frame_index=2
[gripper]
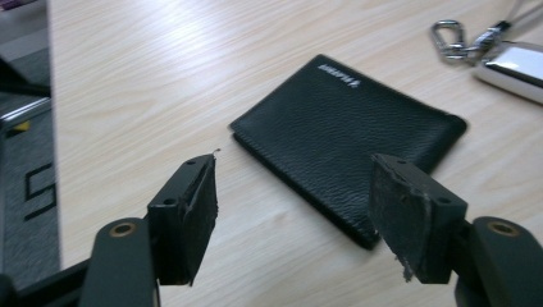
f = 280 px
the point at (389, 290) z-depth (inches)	5.5
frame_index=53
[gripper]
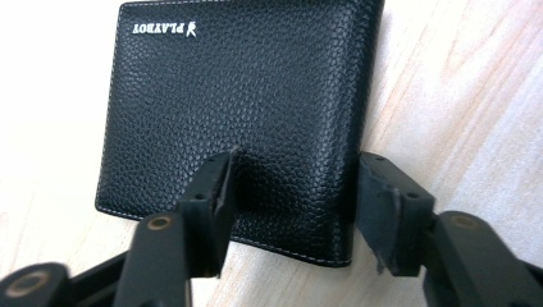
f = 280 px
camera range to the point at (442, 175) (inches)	4.0
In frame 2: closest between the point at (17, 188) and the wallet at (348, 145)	wallet at (348, 145)
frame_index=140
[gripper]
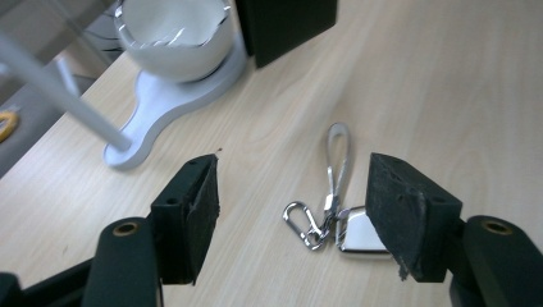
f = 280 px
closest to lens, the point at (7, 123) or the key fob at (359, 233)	key fob at (359, 233)
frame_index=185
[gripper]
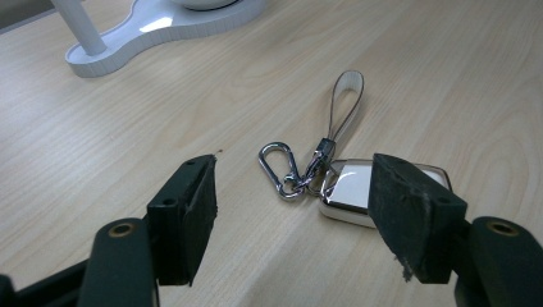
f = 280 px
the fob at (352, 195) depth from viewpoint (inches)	5.9
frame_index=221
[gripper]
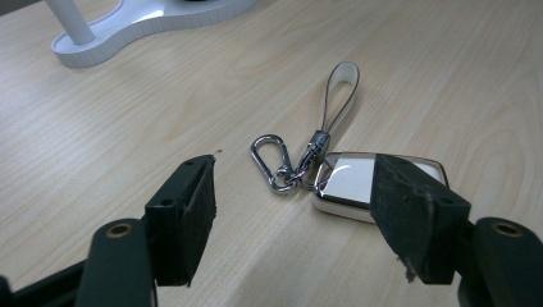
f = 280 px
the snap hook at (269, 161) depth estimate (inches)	6.9
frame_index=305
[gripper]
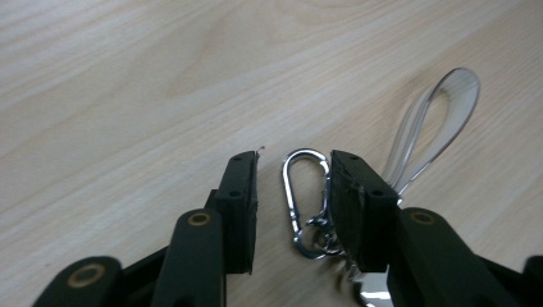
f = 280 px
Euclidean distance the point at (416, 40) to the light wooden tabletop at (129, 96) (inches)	5.9
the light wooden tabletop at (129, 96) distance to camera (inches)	4.9
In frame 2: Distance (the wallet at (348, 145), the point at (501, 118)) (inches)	4.0
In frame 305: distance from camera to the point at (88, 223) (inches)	4.2
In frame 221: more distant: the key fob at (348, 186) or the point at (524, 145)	point at (524, 145)
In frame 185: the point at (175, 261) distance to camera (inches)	2.7
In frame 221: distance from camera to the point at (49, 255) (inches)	5.7
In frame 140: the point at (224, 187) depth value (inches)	10.9
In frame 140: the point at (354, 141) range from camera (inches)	10.4
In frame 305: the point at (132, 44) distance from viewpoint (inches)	5.1
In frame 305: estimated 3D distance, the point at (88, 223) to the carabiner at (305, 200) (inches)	3.4
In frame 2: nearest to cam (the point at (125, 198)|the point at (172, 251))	point at (172, 251)
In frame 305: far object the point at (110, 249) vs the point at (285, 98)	point at (285, 98)
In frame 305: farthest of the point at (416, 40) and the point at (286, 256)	point at (416, 40)
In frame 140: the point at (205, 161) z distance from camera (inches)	3.7
